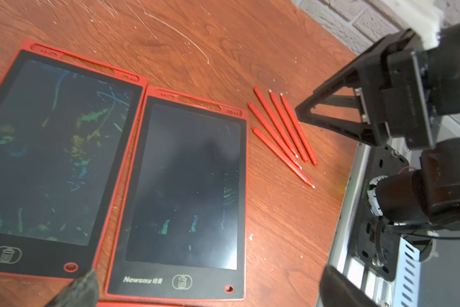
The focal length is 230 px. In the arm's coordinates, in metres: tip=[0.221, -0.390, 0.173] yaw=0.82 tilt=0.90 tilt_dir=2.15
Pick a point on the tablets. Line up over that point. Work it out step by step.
Tablets: pixel (187, 189)
Spot straight below the gripper: (168, 257)
Offset right in the image ≈ 0.016 m
Offset up in the image ≈ 0.067 m
Image right, in the arm's axes = (cos(yaw), sin(yaw)) = (cos(0.82), sin(0.82)) = (0.682, 0.731)
Image up, in the arm's axes = (-sin(yaw), cos(yaw)) = (-0.731, 0.682)
Move = offset right × image right + offset up × image up = 0.016 × (0.682, 0.731) + 0.067 × (-0.731, 0.682) = (-0.038, 0.057) m
New position = tip + move = (0.221, -0.390) + (-0.038, 0.057) = (0.183, -0.333) m
Length of the move = √((-0.038)² + 0.057²) = 0.069 m
Lined up to begin with (within 0.02 m)? 0.069 ≥ 0.02, so no
